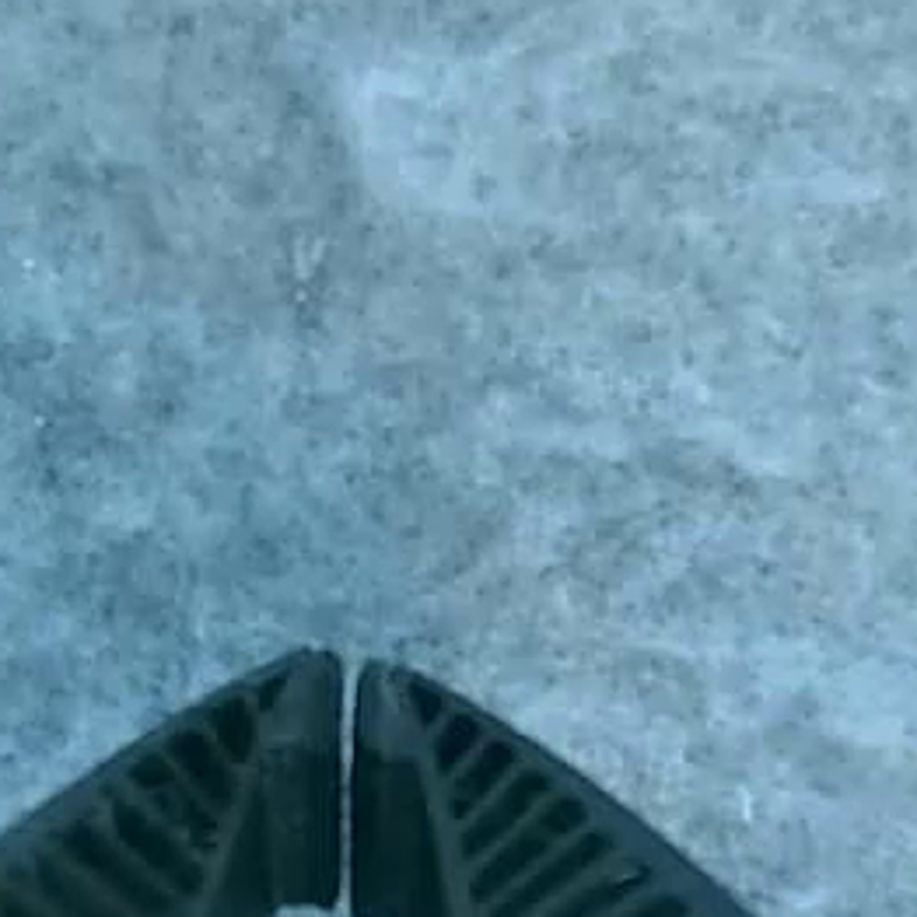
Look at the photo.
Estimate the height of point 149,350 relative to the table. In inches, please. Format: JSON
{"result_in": 0.0}
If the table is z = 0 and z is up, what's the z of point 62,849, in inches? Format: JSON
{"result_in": 1.4}
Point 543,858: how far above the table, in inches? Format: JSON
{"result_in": 1.3}
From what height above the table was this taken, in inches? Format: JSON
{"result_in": 5.4}
